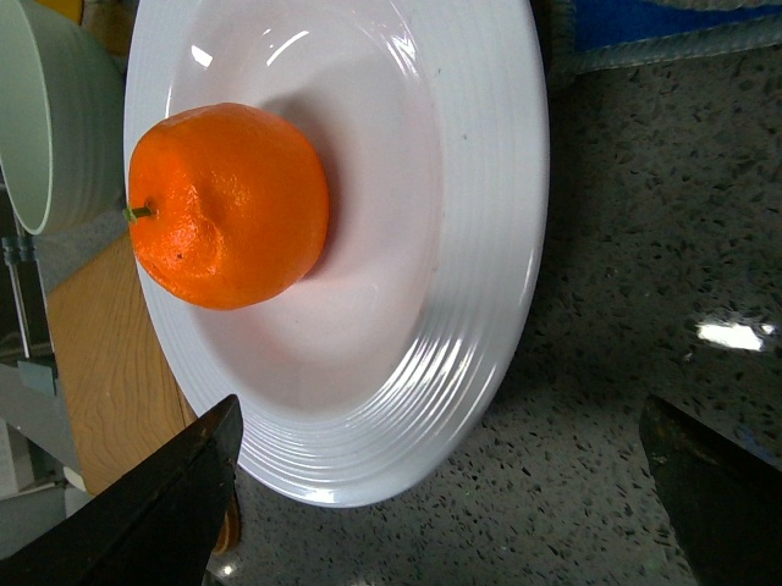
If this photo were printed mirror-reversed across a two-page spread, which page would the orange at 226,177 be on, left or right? right
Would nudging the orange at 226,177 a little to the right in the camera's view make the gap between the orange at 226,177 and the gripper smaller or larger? smaller
